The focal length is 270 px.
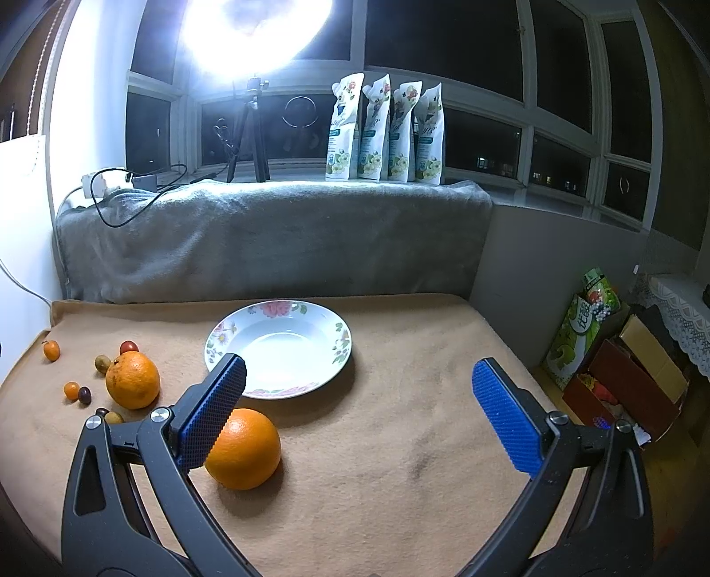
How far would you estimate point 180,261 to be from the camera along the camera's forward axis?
1.124ft

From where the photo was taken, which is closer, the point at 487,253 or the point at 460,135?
the point at 487,253

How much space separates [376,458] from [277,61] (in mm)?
587

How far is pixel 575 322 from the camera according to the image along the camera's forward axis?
0.522 metres

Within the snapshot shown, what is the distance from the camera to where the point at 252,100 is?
38.4 centimetres

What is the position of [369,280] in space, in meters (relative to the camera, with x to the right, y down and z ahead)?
(0.020, 0.000, 0.427)

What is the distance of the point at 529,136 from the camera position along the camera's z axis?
1.049m

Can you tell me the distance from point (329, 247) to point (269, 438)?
0.274 m

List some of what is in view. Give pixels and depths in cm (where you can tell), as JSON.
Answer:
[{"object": "white floral plate", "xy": [278, 349], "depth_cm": 33.4}, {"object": "big bumpy orange", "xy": [132, 380], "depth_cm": 20.2}, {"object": "small tangerine", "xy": [51, 350]}, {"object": "smooth orange", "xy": [244, 448], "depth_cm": 16.1}]

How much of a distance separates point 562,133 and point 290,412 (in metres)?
1.747

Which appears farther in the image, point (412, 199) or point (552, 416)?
point (412, 199)

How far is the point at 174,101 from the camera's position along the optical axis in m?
0.746

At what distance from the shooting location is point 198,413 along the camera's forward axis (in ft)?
0.224

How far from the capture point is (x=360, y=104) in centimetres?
44.6

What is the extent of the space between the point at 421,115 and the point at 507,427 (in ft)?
1.967

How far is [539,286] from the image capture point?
49.7 cm

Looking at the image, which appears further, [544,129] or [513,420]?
[544,129]

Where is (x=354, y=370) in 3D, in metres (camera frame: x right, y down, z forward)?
(-0.003, 0.107, 0.313)
